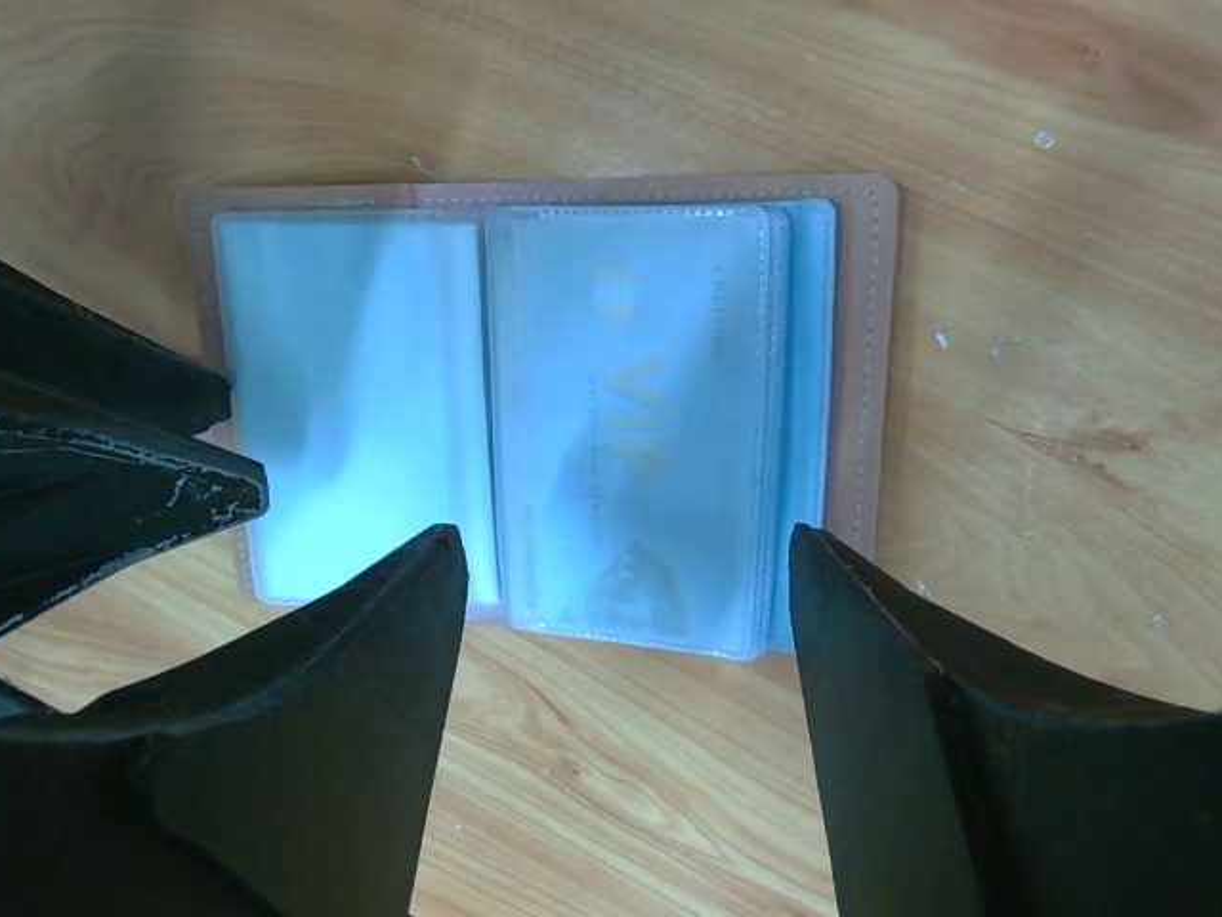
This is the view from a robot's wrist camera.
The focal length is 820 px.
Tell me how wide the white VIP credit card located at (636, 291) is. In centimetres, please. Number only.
6.3

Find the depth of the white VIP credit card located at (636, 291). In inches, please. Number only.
6.5

